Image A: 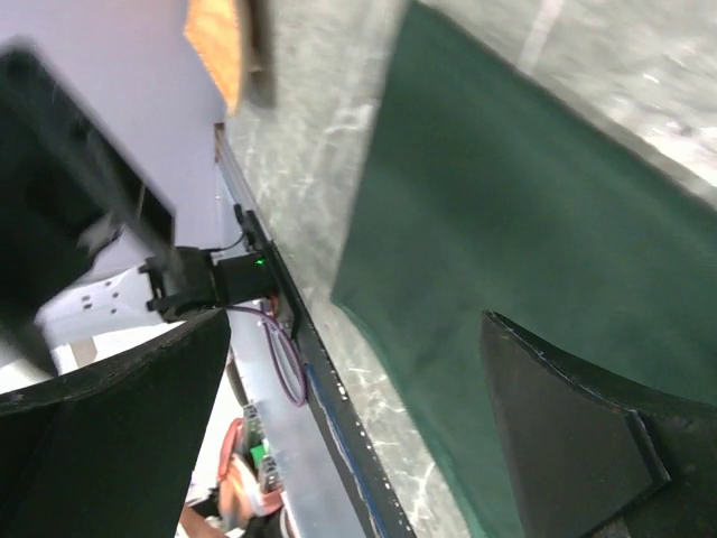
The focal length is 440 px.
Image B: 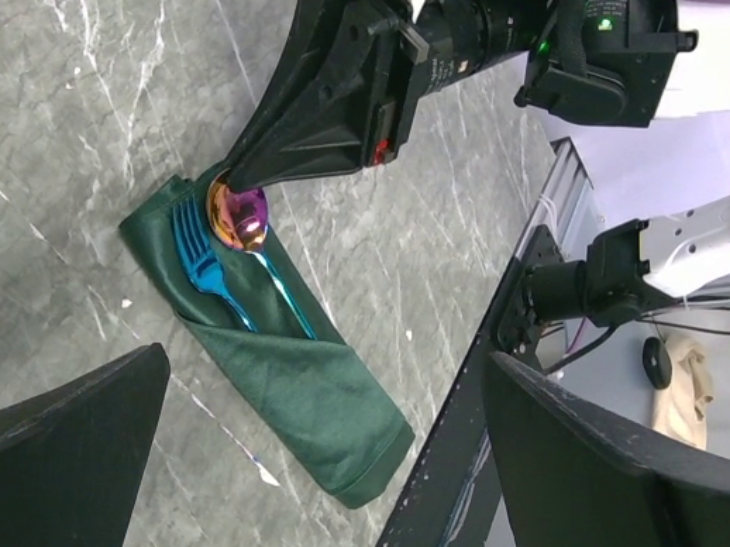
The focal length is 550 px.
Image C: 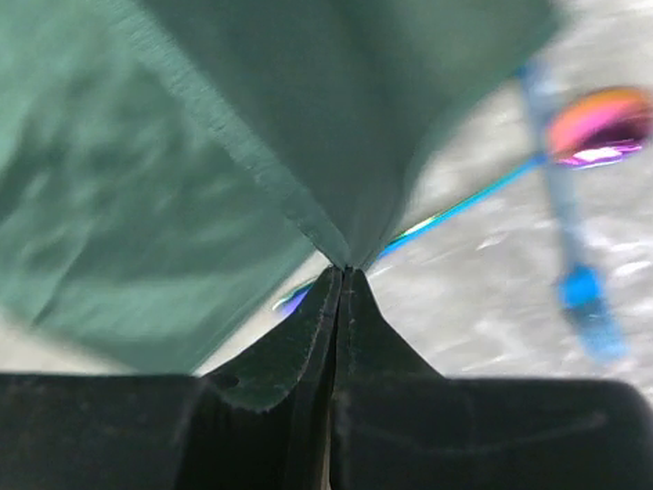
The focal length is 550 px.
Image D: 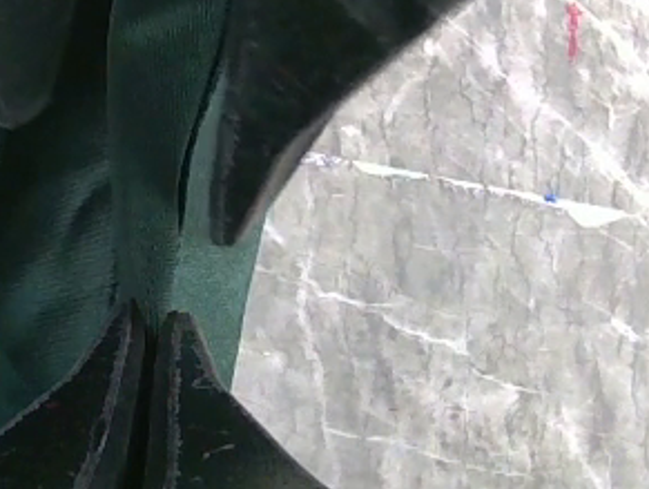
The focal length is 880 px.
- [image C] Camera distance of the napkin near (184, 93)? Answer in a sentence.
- The scene depth at the napkin near (184, 93) is 23.8 cm.
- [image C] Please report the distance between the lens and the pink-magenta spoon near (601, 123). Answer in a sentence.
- The z-distance from the camera to the pink-magenta spoon near (601, 123) is 24.9 cm.
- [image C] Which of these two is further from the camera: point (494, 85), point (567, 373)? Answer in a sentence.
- Comparing point (567, 373) and point (494, 85), the more distant object is point (567, 373).
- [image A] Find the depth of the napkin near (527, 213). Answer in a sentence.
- Along the camera's viewing axis, the napkin near (527, 213) is 19.8 cm out.
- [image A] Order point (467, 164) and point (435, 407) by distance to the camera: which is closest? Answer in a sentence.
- Out of point (467, 164) and point (435, 407), closest to the camera is point (467, 164).
